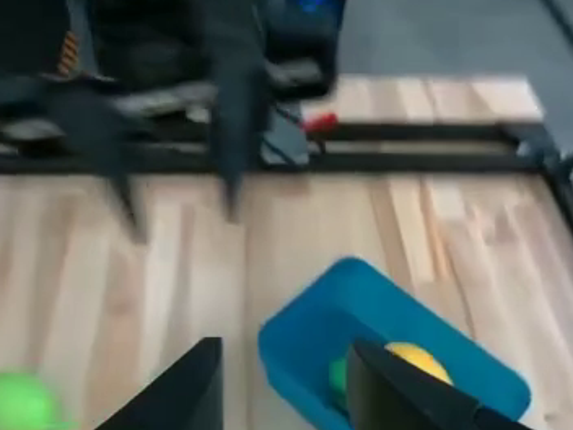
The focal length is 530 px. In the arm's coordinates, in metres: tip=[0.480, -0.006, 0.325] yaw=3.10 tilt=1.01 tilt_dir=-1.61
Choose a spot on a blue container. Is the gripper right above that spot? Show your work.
Blue container: pixel (354, 307)
Going straight down, the gripper lands: below the picture
Error right in the picture: about 0.086 m
Error up in the picture: about 0.222 m
Picture right, in the arm's axes = (cos(yaw), sin(yaw)) = (cos(3.10), sin(3.10)) = (-0.999, 0.042)
Picture up, in the arm's axes = (-sin(yaw), cos(yaw)) = (-0.042, -0.999)
Move = error right * picture right + error up * picture up = 0.086 * (-0.999, 0.042) + 0.222 * (-0.042, -0.999) = (-0.095, -0.218) m
Goal = tip + move = (0.480, -0.006) + (-0.095, -0.218) = (0.385, -0.224) m
Distance to move = sqrt((-0.095)^2 + (-0.218)^2) = 0.238 m
Lined up (within 0.02 m)? 0.238 >= 0.02, so no
